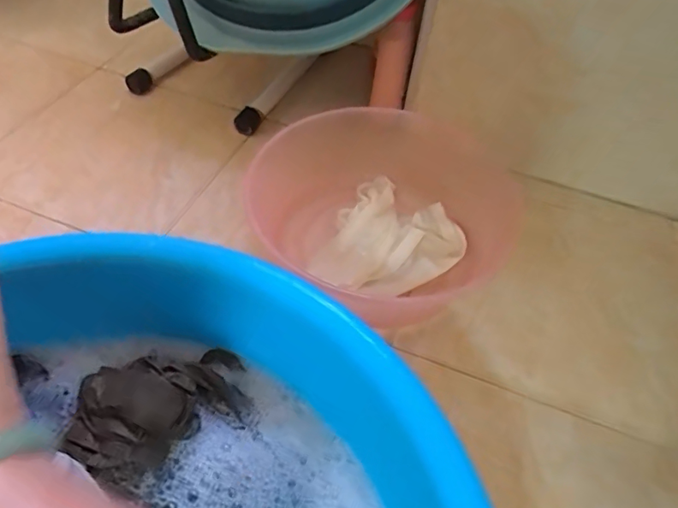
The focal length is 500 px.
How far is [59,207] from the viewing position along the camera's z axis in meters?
0.627

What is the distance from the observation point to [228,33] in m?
0.623

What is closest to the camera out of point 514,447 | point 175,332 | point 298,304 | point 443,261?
point 298,304

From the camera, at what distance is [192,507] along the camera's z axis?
0.351 metres

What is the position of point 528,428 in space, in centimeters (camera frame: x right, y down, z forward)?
(18.2, 16.8, 48.3)

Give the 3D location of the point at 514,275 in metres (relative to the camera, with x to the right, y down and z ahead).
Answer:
(0.208, 0.026, 0.598)

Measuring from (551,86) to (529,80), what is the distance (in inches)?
1.22

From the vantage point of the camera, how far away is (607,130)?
0.684m

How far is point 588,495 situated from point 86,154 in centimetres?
70.9

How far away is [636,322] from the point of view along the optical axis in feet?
1.876

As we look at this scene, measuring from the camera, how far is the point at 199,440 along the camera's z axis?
0.375 m

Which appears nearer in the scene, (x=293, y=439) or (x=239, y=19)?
(x=293, y=439)

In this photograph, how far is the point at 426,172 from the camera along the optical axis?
67.8 cm

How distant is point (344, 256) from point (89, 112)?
469 millimetres

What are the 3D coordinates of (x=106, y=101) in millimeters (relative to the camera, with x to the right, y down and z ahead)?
(-355, -234, 768)

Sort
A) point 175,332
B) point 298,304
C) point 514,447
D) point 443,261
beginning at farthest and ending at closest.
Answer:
point 443,261 → point 514,447 → point 175,332 → point 298,304

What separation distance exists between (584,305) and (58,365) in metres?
0.534

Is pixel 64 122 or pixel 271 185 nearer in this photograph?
pixel 271 185

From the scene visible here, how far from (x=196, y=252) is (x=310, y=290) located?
9.2 centimetres

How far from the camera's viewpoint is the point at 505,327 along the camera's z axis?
55.5 centimetres

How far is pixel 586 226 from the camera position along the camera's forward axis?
2.225ft

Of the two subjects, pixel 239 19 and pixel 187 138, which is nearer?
pixel 239 19

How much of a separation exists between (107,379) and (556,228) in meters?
0.549
